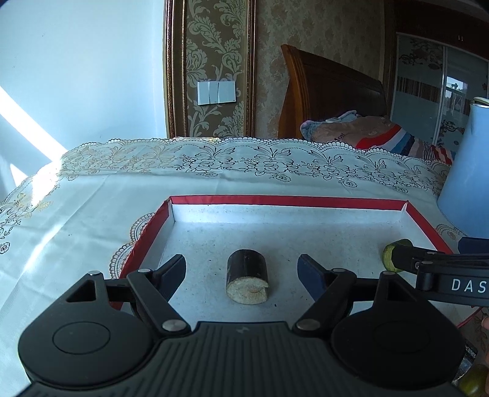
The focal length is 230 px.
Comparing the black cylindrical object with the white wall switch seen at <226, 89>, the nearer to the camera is the black cylindrical object.
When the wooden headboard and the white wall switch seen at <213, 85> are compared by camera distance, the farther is the wooden headboard.
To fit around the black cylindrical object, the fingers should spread 3.1 centimetres.
